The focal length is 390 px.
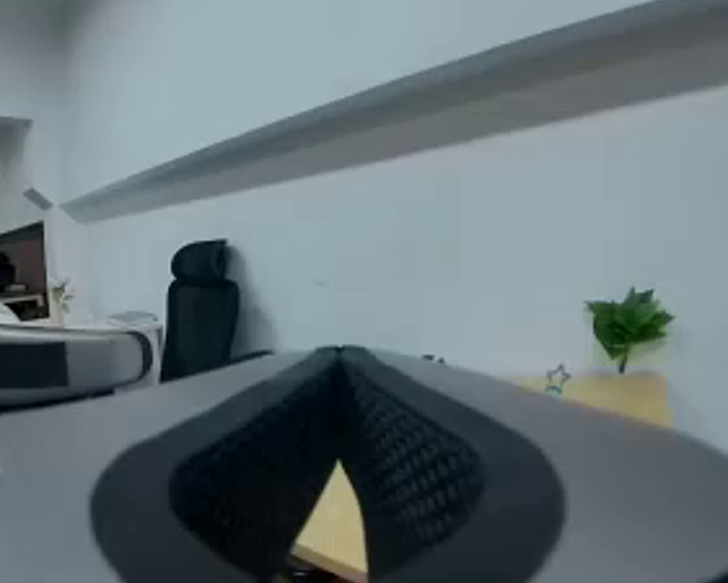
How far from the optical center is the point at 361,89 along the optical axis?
89.0 cm

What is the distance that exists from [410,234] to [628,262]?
0.55m

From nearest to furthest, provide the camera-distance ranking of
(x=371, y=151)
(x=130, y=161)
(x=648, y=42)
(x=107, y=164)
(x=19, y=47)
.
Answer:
1. (x=648, y=42)
2. (x=371, y=151)
3. (x=130, y=161)
4. (x=107, y=164)
5. (x=19, y=47)

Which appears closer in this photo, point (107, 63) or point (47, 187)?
point (107, 63)

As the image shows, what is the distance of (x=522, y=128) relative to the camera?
86.0 cm

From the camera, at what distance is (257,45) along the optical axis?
106.0 cm

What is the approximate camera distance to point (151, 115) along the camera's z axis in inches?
58.95

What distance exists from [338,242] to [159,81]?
1.14 m

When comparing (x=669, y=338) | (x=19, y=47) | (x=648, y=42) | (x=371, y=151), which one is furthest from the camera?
(x=19, y=47)

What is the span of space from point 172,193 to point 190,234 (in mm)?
253

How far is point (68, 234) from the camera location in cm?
260.7

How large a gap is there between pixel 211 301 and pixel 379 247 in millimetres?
704

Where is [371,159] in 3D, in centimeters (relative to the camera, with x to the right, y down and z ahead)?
(2.6, -38.3, 110.5)

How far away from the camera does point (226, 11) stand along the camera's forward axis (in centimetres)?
111.9

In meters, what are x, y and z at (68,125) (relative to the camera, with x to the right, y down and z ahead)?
(-2.195, -1.066, 2.247)

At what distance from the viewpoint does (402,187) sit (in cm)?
107.1

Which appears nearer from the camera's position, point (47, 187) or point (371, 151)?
point (371, 151)

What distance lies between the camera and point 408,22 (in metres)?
0.78

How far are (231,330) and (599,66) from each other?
1.37 metres

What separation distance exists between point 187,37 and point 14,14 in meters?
2.51

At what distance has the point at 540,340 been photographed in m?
0.96

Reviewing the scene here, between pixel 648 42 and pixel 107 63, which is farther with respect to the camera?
pixel 107 63

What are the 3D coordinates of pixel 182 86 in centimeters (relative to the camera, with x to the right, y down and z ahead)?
(-74.9, -79.1, 133.0)
